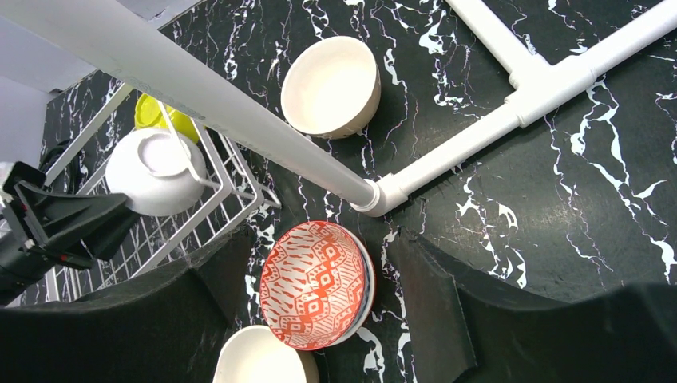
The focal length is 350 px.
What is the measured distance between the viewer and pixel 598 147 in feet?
0.999

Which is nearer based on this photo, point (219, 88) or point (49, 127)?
point (219, 88)

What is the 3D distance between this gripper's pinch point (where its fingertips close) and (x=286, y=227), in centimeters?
29.2

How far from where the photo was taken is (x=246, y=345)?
1.204ft

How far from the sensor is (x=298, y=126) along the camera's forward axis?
0.379m

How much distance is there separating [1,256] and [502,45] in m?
0.548

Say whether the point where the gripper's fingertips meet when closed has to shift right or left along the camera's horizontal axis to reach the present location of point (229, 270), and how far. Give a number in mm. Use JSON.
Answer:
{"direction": "left", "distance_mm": 32}

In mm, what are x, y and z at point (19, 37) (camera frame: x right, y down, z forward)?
(-632, -313, 680)

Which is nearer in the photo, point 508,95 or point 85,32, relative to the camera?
point 85,32

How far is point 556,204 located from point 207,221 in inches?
16.89

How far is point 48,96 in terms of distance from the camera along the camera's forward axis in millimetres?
840

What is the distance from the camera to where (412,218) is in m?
0.366

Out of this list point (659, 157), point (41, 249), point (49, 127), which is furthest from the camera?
point (49, 127)

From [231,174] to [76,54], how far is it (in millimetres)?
378

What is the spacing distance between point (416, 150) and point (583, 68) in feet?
0.536

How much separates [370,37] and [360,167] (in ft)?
0.567

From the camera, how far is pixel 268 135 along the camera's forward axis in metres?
0.198

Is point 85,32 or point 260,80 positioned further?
point 260,80

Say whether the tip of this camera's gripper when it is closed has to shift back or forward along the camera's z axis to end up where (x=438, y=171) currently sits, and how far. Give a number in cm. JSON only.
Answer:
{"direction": "forward", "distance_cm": 19.5}

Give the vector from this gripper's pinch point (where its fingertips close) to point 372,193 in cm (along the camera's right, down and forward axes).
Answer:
(4.0, -1.9, 18.2)

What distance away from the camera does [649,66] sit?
0.987 ft

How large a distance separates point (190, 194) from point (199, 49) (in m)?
0.322

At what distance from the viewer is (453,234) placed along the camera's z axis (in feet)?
1.126

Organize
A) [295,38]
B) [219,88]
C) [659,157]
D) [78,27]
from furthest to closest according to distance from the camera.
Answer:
[295,38], [659,157], [219,88], [78,27]

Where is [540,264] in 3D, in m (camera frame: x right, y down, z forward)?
(0.179, 0.061, 0.304)

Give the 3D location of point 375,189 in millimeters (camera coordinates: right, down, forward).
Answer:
(35, -5, 337)

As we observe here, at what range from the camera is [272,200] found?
451 mm
